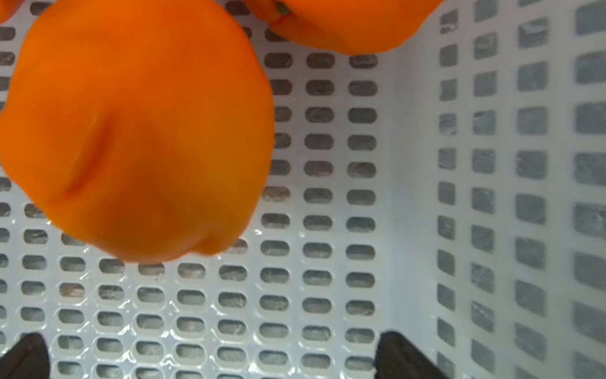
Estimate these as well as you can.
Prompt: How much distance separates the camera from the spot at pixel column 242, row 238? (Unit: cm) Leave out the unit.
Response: 15.5

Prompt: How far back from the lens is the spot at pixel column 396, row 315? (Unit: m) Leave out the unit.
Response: 0.166

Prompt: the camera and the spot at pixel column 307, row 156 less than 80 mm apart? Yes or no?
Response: No.

